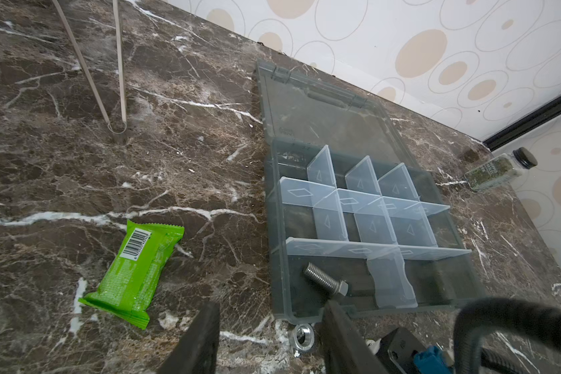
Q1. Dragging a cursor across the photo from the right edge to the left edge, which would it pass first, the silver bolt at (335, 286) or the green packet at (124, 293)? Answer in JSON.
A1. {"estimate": "the silver bolt"}

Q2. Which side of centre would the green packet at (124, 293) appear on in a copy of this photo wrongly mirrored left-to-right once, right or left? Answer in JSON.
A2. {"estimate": "right"}

